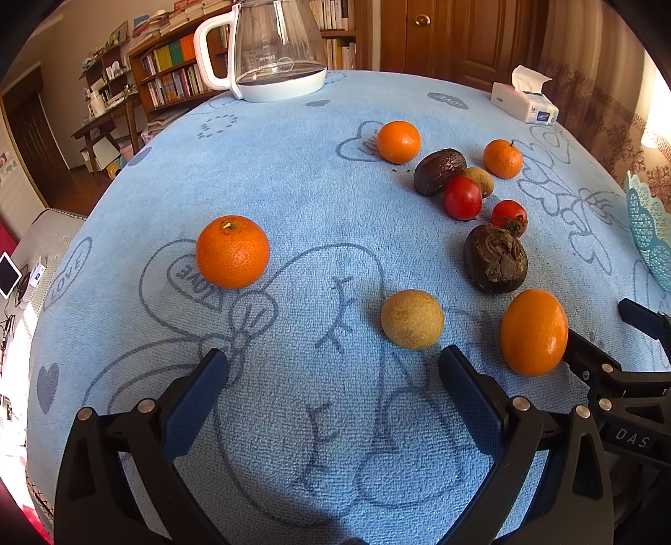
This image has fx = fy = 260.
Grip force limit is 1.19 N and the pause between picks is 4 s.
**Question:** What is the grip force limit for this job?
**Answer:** The grip force limit is 1.19 N.

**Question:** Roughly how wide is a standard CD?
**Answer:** About 12 cm.

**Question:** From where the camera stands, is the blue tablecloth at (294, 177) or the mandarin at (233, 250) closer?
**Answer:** The mandarin.

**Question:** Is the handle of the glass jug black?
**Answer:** No, it's white.

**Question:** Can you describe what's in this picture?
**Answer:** Various fruits are scattered over a table with a patterned blue cloth, with a glass jug and a tissue box further back and black gripper parts in the foreground.

